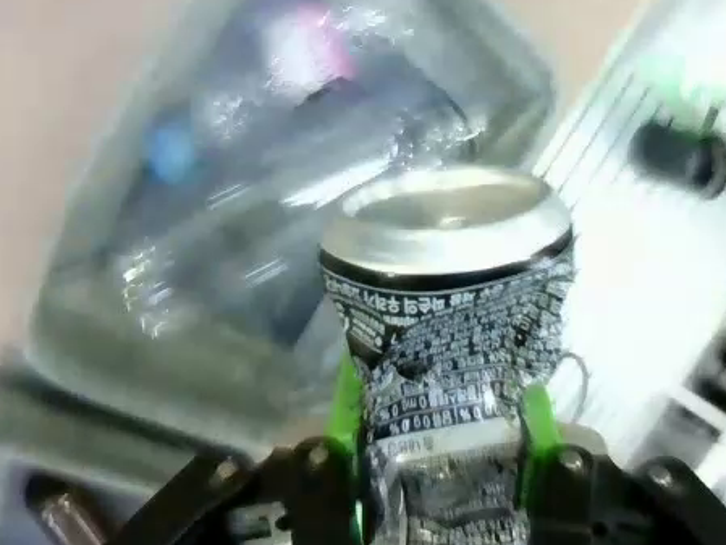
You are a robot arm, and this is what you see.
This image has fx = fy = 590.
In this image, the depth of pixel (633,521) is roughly 3.9 inches.
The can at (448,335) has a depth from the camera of 4.8 inches.
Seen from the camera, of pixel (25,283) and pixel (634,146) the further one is pixel (634,146).
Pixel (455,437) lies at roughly 5.0 inches from the camera.
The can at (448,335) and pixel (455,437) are 1.0 inches apart.
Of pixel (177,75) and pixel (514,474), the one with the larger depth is pixel (177,75).
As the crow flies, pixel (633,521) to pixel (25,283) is 15.4 inches.
